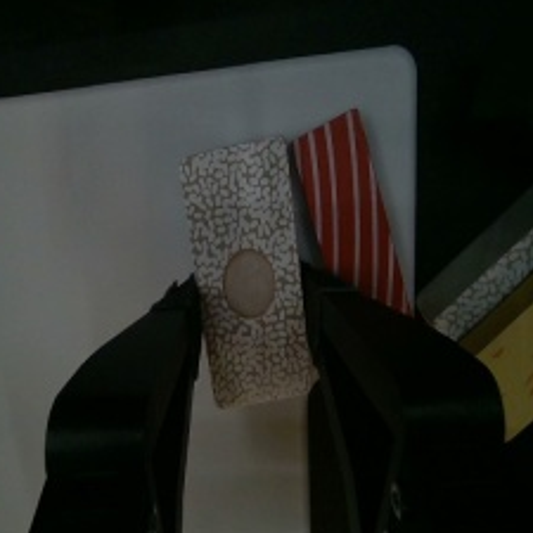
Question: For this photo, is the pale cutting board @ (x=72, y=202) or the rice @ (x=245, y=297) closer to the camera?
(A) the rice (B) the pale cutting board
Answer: A

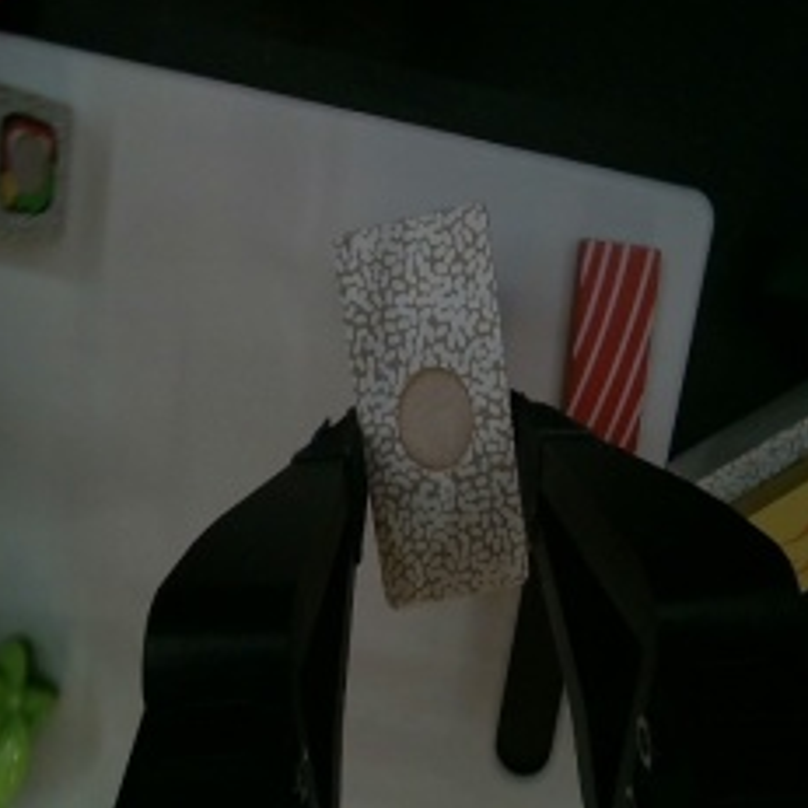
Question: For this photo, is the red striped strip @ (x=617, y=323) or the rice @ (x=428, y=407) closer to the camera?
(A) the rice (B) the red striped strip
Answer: A

